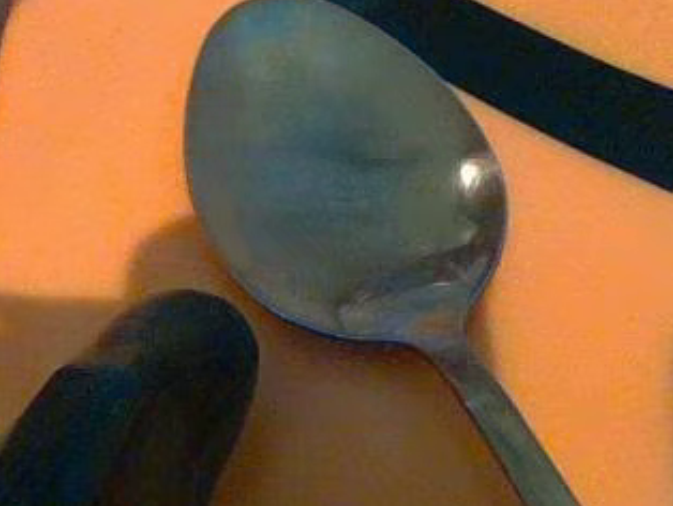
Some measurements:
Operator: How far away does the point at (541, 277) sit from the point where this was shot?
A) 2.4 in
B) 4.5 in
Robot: B
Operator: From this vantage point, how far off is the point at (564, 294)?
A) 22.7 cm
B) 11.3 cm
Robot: B
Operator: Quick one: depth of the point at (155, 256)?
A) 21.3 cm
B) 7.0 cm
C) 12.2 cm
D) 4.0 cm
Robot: C
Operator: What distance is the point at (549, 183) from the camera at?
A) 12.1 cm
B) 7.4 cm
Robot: A
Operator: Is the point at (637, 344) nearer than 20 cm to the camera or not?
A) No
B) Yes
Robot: B
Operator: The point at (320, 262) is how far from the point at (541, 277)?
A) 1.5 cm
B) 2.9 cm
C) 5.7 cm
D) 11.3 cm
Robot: B
